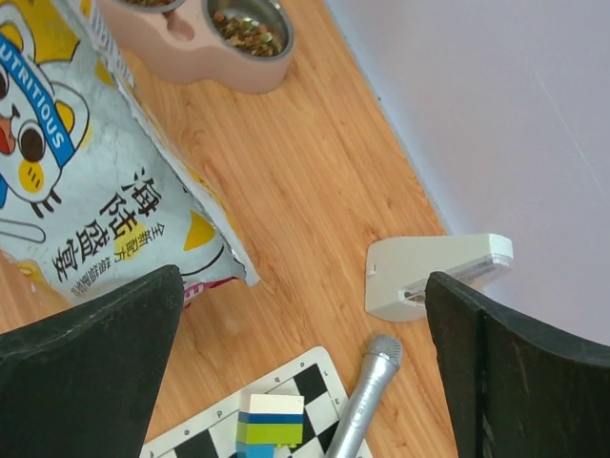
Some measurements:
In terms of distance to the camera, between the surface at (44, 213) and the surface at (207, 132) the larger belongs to the surface at (207, 132).
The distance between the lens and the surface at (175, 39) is 0.520 m.
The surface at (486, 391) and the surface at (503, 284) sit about 0.667 m from each other.
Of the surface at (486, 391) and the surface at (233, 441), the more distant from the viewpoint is the surface at (233, 441).
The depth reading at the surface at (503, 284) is 0.686 m.
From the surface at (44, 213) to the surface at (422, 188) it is 0.580 m.
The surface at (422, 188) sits 0.707 m from the camera.
